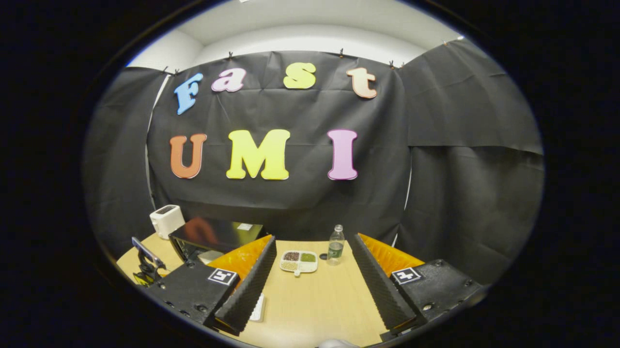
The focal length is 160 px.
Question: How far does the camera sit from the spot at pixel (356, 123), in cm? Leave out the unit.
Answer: 74.0

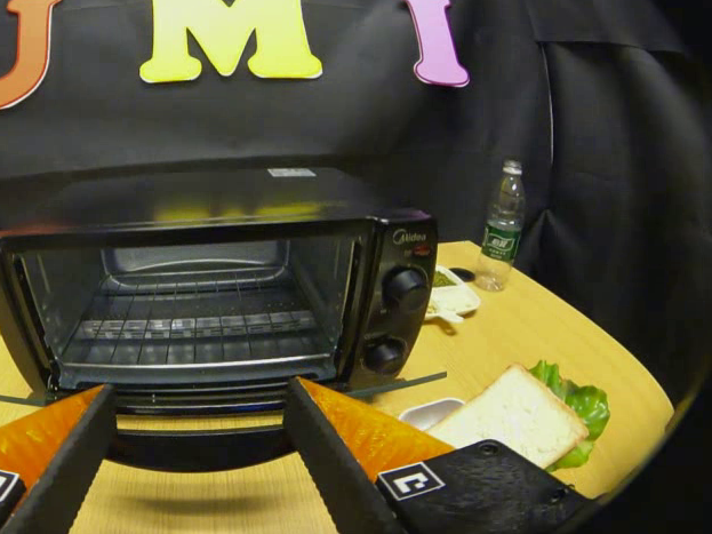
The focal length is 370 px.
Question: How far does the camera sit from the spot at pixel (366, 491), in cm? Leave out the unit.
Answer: 7.8

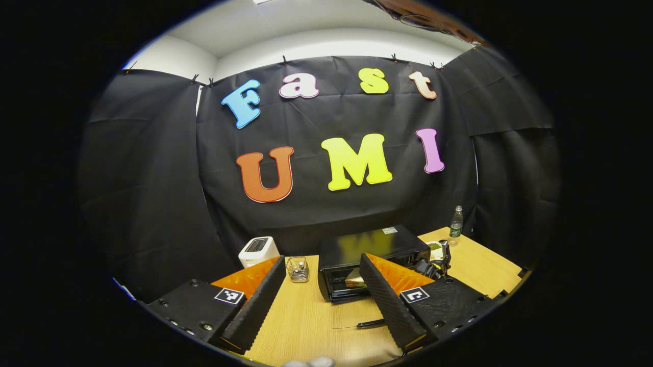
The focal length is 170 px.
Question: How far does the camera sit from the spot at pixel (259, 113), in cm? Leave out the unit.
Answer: 70.8

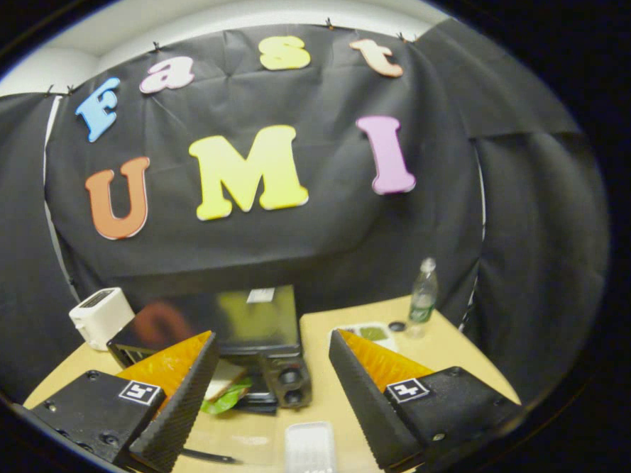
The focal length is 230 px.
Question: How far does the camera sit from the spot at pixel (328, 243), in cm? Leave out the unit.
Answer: 65.9

